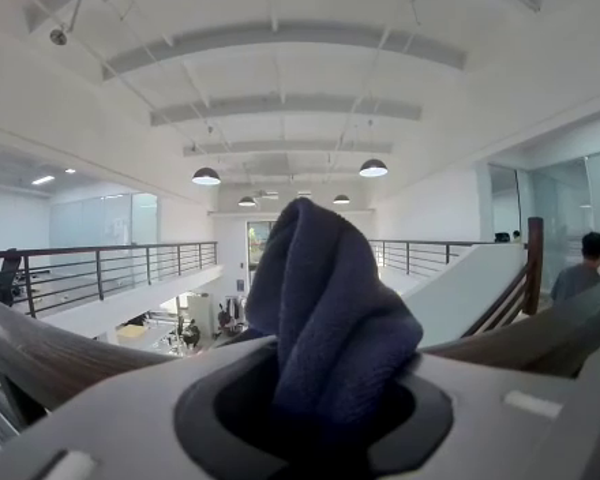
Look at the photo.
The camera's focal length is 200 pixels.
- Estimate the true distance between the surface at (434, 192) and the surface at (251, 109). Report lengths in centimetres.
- Straight line: 364.4cm.
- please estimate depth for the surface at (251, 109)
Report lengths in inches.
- 126.4in or so.
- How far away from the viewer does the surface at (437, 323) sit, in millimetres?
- About 1475mm from the camera.
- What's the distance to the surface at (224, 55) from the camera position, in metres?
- I'd say 2.140m.
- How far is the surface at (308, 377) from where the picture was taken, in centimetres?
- Its depth is about 8.8cm.
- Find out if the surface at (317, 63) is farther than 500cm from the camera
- no
